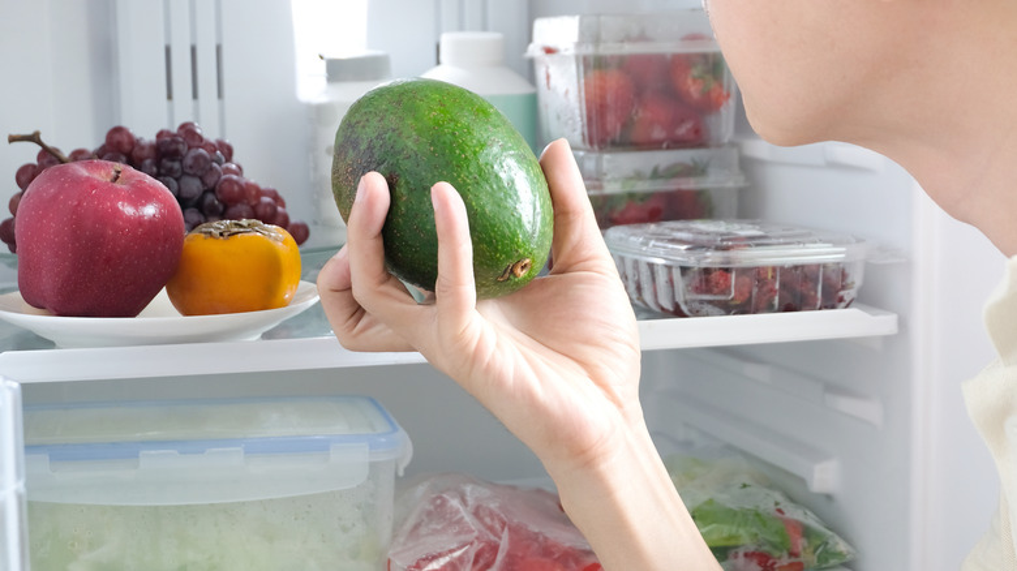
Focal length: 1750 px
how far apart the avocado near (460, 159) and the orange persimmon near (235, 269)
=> Somewhere around 0.19 m.
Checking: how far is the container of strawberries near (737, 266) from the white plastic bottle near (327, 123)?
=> Around 0.32 m, point to point.
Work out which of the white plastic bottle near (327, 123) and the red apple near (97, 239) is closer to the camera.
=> I'd say the red apple.
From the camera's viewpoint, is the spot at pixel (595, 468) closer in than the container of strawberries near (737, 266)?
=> yes
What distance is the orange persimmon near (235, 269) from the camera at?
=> The orange persimmon near (235, 269) sits about 0.93 m away.
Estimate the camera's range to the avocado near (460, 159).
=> About 0.80 m from the camera.
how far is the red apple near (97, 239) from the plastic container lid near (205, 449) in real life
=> I'd say 0.14 m.
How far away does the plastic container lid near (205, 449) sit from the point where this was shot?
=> Its depth is about 0.96 m.
